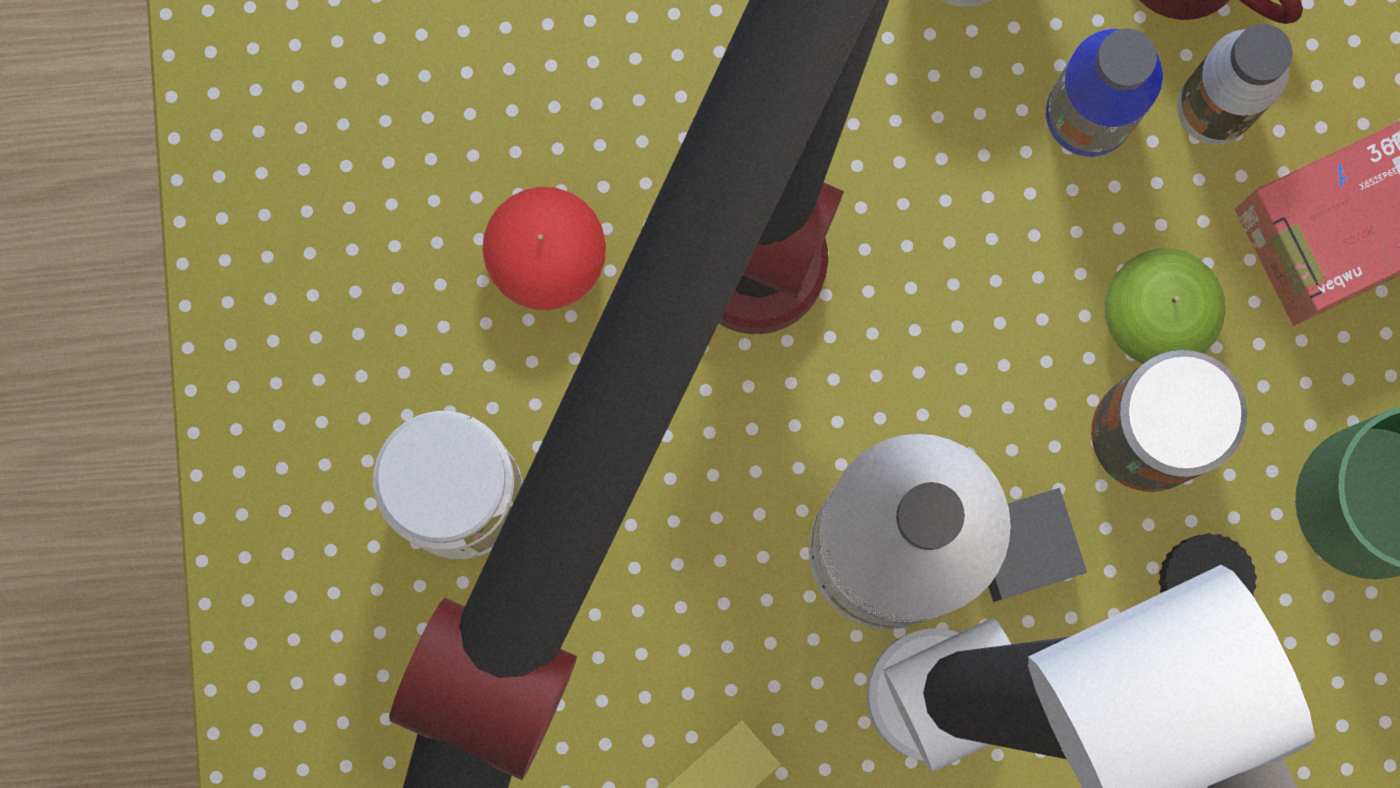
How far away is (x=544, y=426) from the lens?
1.629 m

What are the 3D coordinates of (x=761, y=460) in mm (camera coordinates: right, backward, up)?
(34, -1627, -37)

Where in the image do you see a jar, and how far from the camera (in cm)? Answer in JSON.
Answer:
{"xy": [446, 484], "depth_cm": 149.3}

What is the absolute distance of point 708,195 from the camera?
119.1 centimetres

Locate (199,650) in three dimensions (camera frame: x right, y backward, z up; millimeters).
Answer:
(-278, -1616, -143)

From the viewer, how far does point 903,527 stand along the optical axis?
1.312 m

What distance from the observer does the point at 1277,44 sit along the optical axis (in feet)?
4.951

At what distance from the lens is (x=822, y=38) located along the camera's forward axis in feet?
3.821

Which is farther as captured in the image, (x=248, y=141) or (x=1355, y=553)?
(x=248, y=141)

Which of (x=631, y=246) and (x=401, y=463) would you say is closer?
(x=401, y=463)

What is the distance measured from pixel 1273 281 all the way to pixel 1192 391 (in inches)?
6.00

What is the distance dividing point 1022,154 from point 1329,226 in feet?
0.588

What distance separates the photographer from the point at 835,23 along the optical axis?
1.163 m

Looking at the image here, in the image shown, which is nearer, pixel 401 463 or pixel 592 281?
pixel 401 463

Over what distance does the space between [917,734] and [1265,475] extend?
0.334m

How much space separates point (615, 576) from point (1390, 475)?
436 millimetres

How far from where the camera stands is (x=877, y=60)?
1.651 m

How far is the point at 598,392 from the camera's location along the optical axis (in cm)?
122.8
